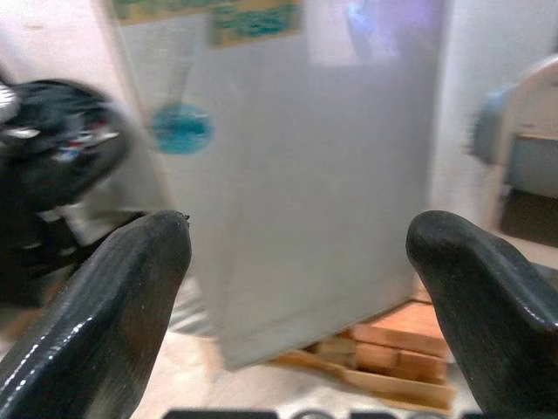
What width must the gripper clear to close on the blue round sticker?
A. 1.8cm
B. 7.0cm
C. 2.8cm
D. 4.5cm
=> B
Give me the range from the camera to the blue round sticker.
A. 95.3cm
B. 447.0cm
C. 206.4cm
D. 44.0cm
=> D
